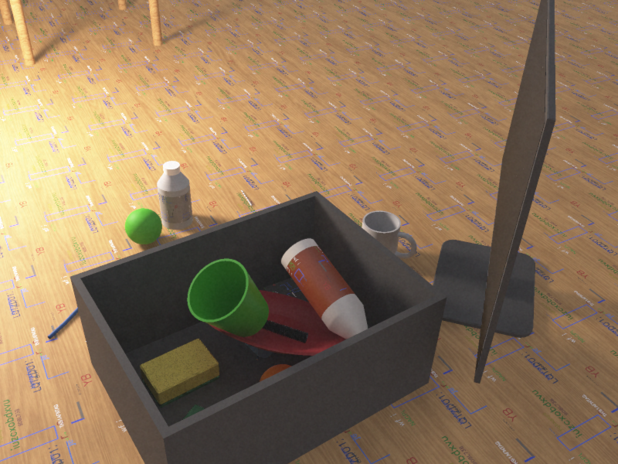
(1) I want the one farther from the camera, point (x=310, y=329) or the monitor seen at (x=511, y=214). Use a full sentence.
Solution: Of point (x=310, y=329) and the monitor seen at (x=511, y=214), the one sitting further away is point (x=310, y=329).
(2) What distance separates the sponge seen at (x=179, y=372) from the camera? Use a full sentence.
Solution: The camera's distance to the sponge seen at (x=179, y=372) comes out to 0.898 metres.
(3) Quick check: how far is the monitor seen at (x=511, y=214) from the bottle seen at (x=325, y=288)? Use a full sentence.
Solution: The straight-line distance between the monitor seen at (x=511, y=214) and the bottle seen at (x=325, y=288) is 0.267 metres.
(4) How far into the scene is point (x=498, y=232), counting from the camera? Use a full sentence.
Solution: The depth of point (x=498, y=232) is 0.946 metres.
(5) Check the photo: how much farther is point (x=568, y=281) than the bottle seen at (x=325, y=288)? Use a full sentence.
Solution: Seen from the camera, point (x=568, y=281) lies further off than the bottle seen at (x=325, y=288) by about 0.256 metres.
